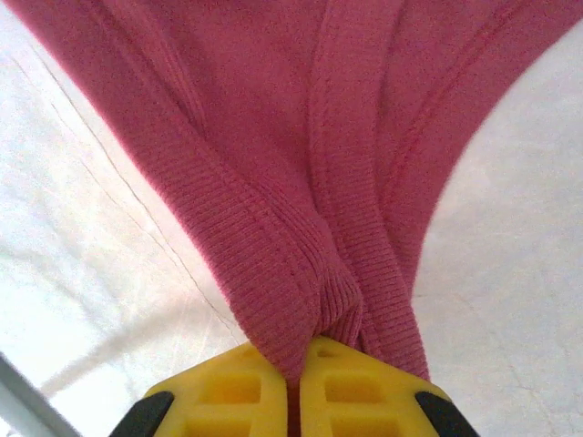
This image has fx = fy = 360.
> Find the real distance, not the image one, between the red cloth seen at (301, 182) and point (322, 157). Measure in millimetres.
9
> Would you say the red cloth seen at (301, 182) lies more than 200mm from where the camera is? Return a boolean.
false
> What's the distance from my viewpoint to point (311, 401), in millimetres?
60
> How far away does point (311, 335) sit from the point where this was shot, in millimetres?
83
> Okay, how far behind point (81, 175) does point (38, 372) sit, in millimetres?
31
> Guess how far point (380, 350) is from the lens. Measure in millimetres.
99
